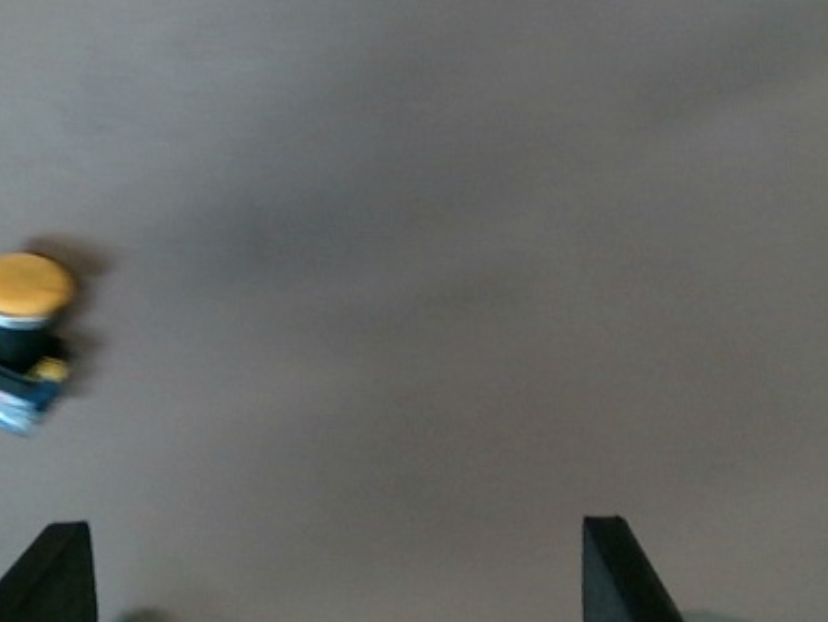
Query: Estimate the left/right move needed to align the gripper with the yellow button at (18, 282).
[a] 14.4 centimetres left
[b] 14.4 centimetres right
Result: a
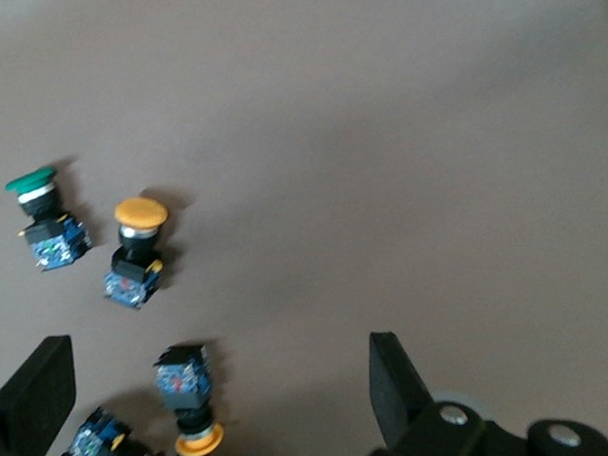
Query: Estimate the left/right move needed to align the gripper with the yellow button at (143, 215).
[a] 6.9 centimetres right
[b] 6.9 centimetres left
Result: b
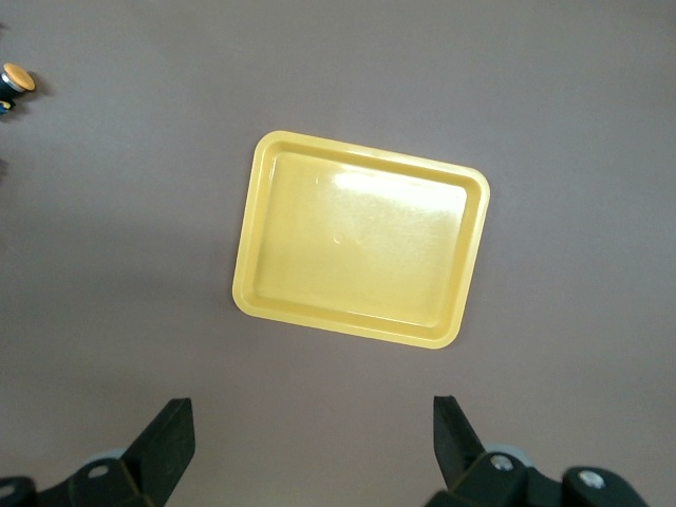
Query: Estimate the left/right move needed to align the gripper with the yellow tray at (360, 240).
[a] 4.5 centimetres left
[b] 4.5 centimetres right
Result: b
